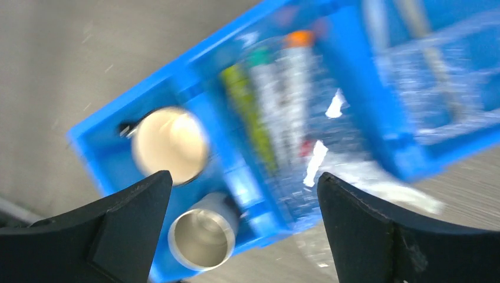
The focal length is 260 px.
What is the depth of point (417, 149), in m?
0.223
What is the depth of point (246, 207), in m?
0.257
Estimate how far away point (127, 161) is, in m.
0.313
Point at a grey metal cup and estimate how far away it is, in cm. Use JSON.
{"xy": [203, 229], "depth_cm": 34.5}
